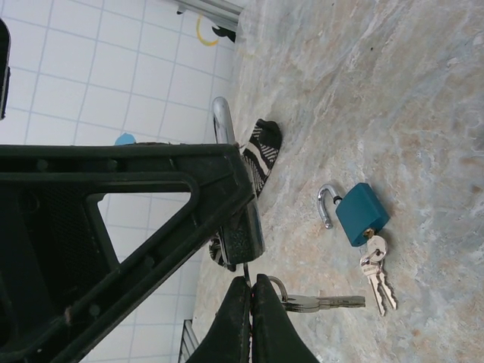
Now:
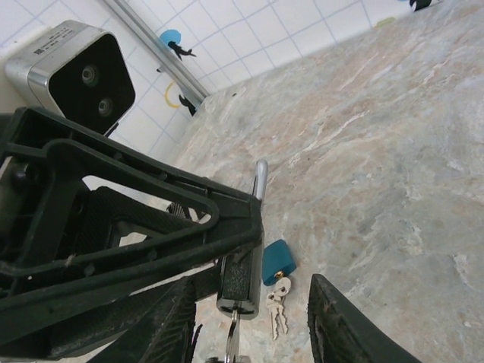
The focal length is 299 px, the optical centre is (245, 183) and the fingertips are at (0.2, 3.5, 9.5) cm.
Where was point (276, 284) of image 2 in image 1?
[368, 245]
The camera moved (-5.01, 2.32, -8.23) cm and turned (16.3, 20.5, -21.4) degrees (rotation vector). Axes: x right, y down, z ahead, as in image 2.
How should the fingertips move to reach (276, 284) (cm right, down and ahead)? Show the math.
Same point in image 1: (368, 245)
Lens distortion: small
With the camera's turn undone = (368, 245) rotated by (-16.3, -20.5, 21.4) degrees = (215, 358)
Shift in y = 358 - 284 = 74 px
Pixels from centre = 358 - 183 = 175 px
Depth = (focal length × move down - pixels from centre × move ahead) / shift = (299 × 2.32 - 175 × (-8.23)) / 74 = (693.68 - (-1440.25)) / 74 = 2133.93 / 74 = 28.8 cm
Right of the camera = (x - centre x) × depth / focal length = (276 - 245) × 28.8 / 299 = 3.0 cm
Down from the camera = (y - centre y) × depth / focal length = (284 - 183) × 28.8 / 299 = 9.7 cm
From the fingertips = (right, down, depth) - fingertips = (3.0, 9.7, 28.8) - (0.2, 3.5, 9.5) = (2.8, 6.2, 19.3) cm
Would closing now pinch that exact spot? no
